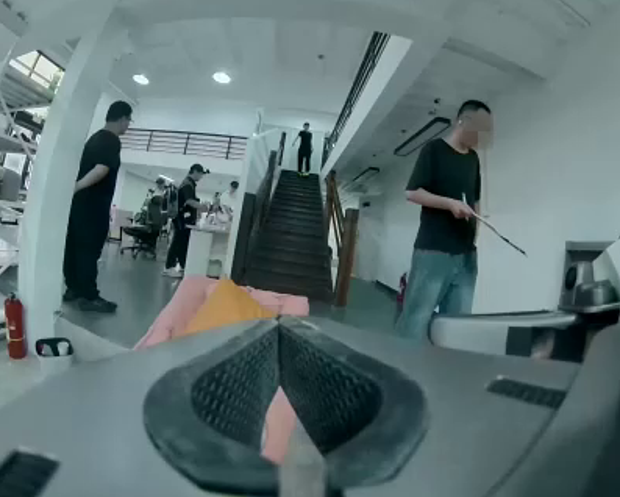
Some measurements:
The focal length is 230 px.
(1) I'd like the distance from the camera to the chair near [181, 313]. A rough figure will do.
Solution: 0.98 m.
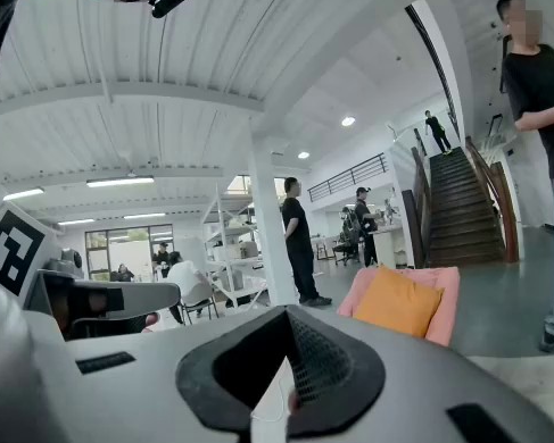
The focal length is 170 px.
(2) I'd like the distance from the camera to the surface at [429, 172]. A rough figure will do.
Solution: 3.89 m.
